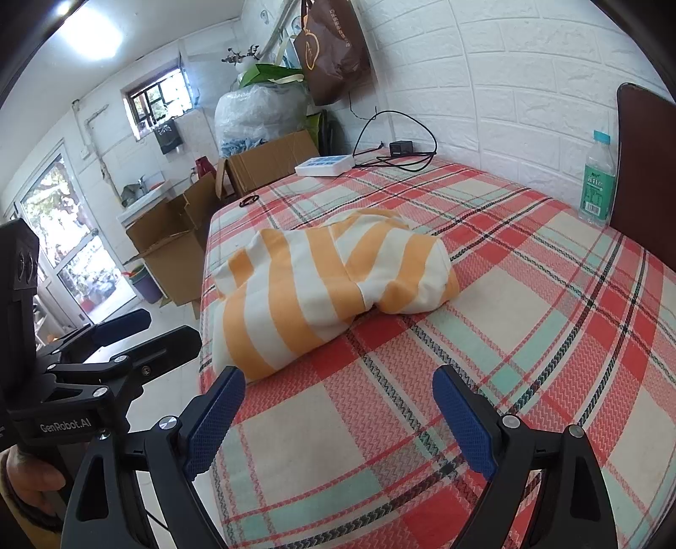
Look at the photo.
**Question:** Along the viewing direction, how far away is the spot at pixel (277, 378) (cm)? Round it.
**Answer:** 21cm

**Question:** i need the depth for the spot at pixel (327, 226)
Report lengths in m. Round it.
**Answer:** 0.28m

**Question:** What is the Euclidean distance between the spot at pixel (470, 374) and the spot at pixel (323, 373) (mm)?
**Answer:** 115mm

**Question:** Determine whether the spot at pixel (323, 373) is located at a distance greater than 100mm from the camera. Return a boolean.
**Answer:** true

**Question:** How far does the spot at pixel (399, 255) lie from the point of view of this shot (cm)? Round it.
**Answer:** 23cm

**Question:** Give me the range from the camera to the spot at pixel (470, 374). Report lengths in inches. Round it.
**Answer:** 7in

